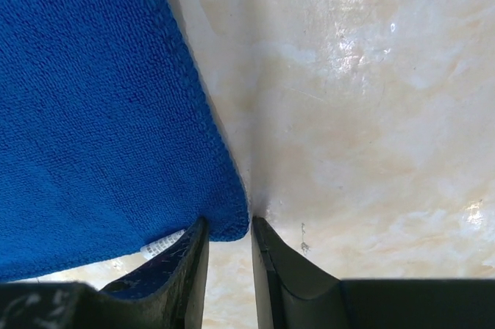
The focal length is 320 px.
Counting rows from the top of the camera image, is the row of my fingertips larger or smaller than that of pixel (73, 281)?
The row number is smaller for the fingertips.

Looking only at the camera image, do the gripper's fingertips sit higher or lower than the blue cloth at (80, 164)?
The gripper's fingertips are lower in the camera image.

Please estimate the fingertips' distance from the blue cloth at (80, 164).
Looks like 6.9 centimeters.

